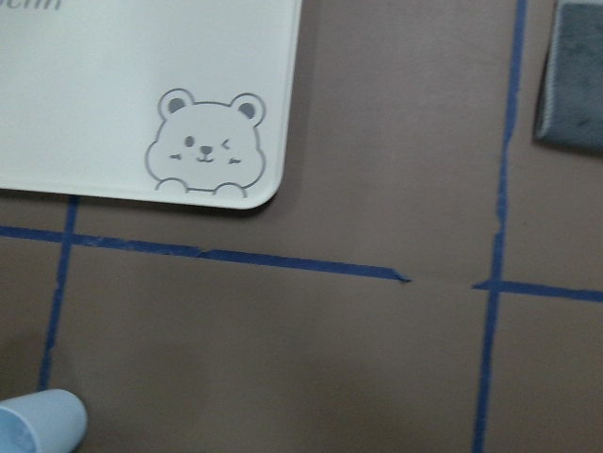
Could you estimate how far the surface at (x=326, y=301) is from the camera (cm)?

about 39.2 cm

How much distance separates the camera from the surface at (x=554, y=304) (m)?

about 0.381 m

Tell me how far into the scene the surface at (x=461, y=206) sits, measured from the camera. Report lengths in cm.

about 39.2 cm

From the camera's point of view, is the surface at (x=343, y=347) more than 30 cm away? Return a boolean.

true

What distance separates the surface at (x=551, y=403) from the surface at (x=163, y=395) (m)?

about 0.340 m

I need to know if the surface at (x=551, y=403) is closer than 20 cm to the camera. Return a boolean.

false

